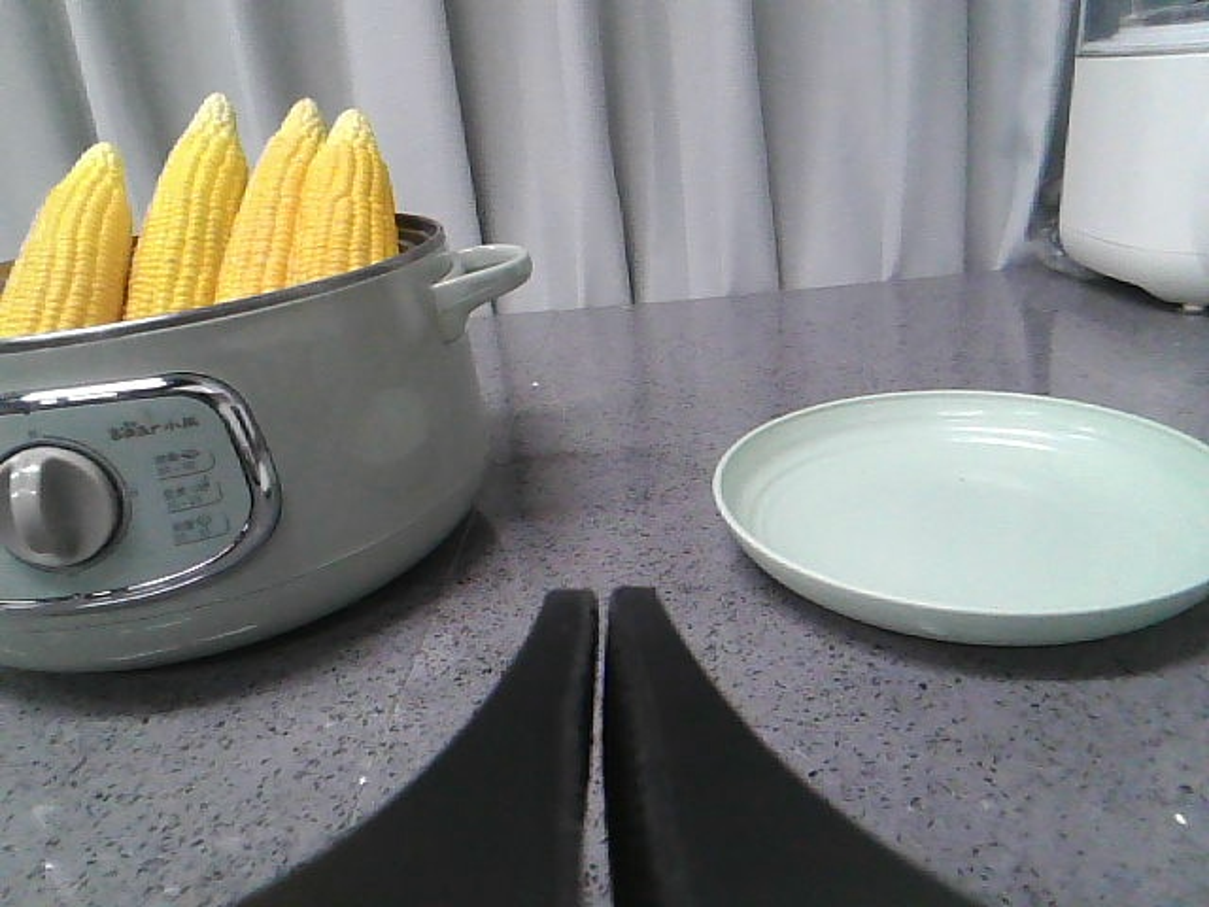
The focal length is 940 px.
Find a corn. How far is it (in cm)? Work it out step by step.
Pixel: (210, 210)
Opposite edges: (153, 200), (233, 223)
Apparent size = sqrt((233 - 153)^2 + (223 - 200)^2) = 83 px
Actual size: about 3.8 cm
Depth = focal length * actual size / apparent size = 940 * 3.8 / 83 = 43.0 cm
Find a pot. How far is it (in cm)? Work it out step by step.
Pixel: (361, 433)
Opposite edges: (216, 307), (315, 619)
Apparent size = sqrt((315 - 216)^2 + (619 - 307)^2) = 327 px
Actual size: about 11.9 cm
Depth = focal length * actual size / apparent size = 940 * 11.9 / 327 = 34.2 cm
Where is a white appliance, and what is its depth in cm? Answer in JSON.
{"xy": [1145, 152], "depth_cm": 60.5}
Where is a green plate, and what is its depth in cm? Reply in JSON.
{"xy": [975, 511], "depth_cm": 39.1}
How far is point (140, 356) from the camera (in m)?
0.30
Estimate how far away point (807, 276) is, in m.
0.81
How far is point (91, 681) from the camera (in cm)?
35.2
